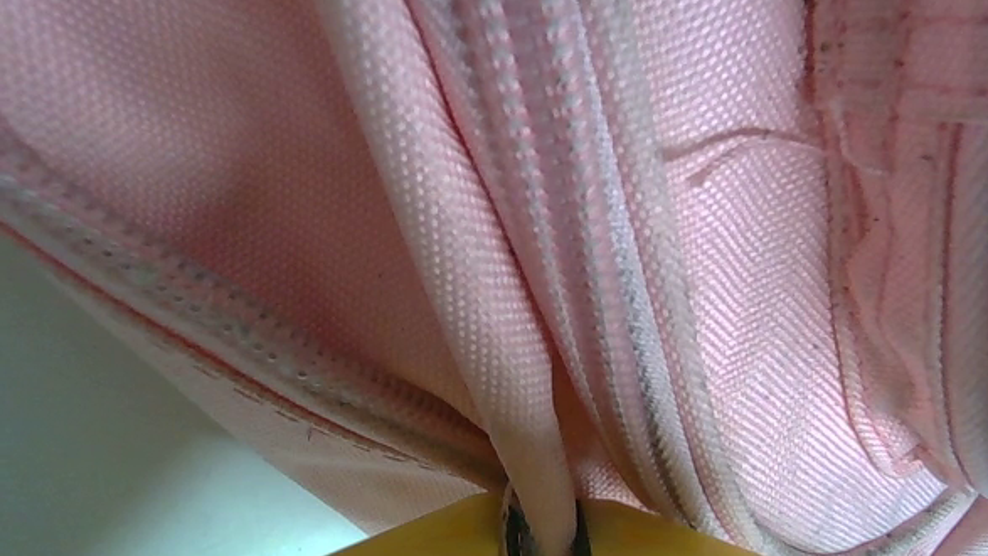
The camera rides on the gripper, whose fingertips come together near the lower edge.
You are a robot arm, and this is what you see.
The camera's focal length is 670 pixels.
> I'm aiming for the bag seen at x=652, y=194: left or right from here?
right
